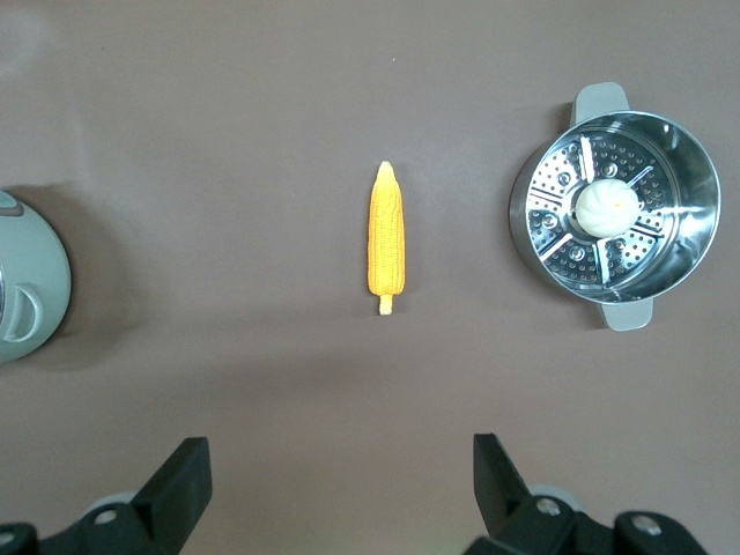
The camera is 63 cm above the table.
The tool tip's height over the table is 47 cm.
